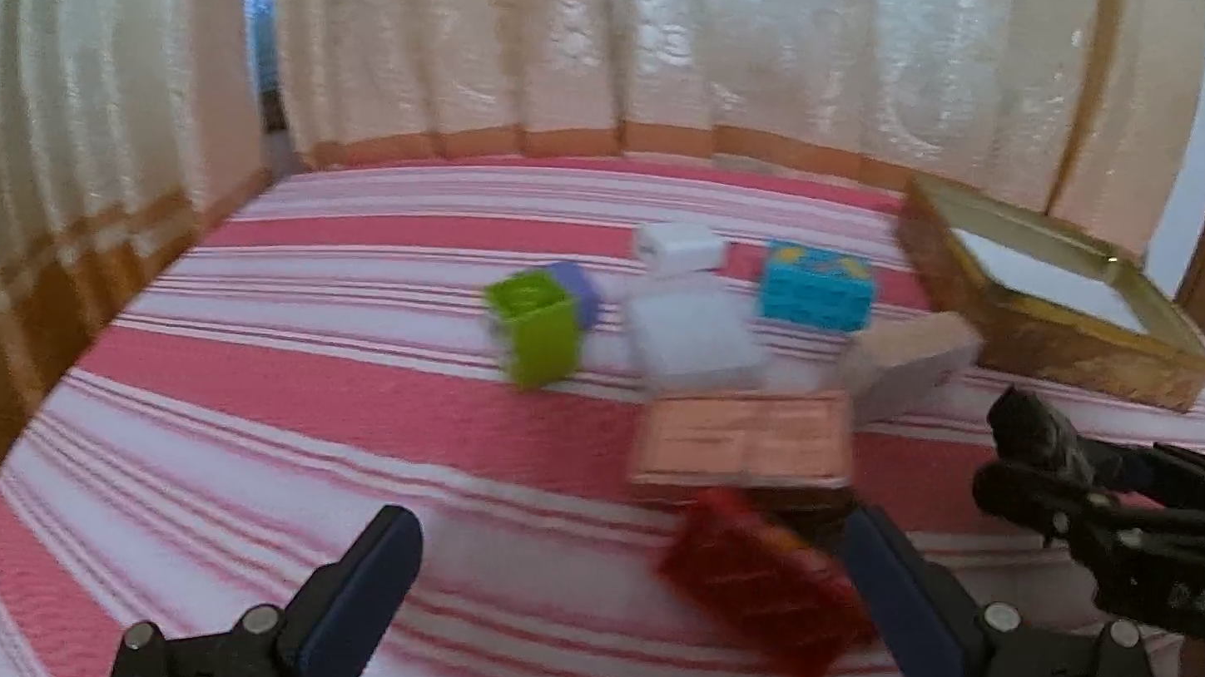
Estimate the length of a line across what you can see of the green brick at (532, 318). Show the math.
Physical size ≈ 5.0 cm
Edge pixels: (517, 274), (555, 380)
Apparent size = sqrt((555 - 517)^2 + (380 - 274)^2) = 113 px
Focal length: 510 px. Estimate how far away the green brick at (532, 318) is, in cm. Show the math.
Distance from the camera = focal length * physical size / apparent size = 510 * 5.0 / 113 = 22.6 cm
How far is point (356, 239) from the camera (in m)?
0.338
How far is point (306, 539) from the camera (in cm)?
15.7
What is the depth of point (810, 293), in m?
0.261
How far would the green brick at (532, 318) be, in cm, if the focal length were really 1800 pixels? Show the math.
Distance from the camera = focal length * physical size / apparent size = 1800 * 5.0 / 113 = 79.6 cm
